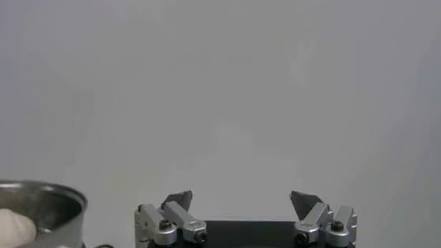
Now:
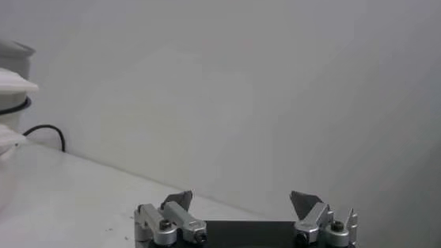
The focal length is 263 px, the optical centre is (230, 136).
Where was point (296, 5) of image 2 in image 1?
[336, 88]
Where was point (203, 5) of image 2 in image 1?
[238, 103]
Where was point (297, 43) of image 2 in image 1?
[345, 126]
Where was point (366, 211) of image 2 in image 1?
out of view
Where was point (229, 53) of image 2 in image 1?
[272, 146]
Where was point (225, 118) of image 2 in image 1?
[280, 214]
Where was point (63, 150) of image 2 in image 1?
out of view
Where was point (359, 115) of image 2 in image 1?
[438, 194]
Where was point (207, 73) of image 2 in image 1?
[253, 169]
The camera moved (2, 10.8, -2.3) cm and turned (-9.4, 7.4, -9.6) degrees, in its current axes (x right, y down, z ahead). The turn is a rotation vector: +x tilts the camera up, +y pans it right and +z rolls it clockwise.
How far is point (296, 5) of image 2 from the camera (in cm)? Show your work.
Same point in image 1: (336, 88)
Lens distortion: small
With the camera's turn undone = (336, 88) rotated by (9.4, -7.4, 9.6) degrees = (312, 61)
Parallax in y = 61 - 5 = 56 px
Pixels from centre = 61 - 136 = -75 px
Depth = (focal length * move down - pixels from centre * move ahead) / parallax = (263 * 10.8 - (-75) * (-2.3)) / 56 = (2840.4 - 172.5) / 56 = 2667.9 / 56 = 47.6 cm
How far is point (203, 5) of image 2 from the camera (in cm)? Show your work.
Same point in image 1: (238, 103)
Lens distortion: small
With the camera's turn undone = (238, 103) rotated by (9.4, -7.4, 9.6) degrees = (213, 57)
Parallax in y = 57 - 5 = 52 px
Pixels from centre = 57 - 136 = -79 px
Depth = (focal length * move down - pixels from centre * move ahead) / parallax = (263 * 10.8 - (-79) * (-2.3)) / 52 = (2840.4 - 181.7) / 52 = 2658.7 / 52 = 51.1 cm
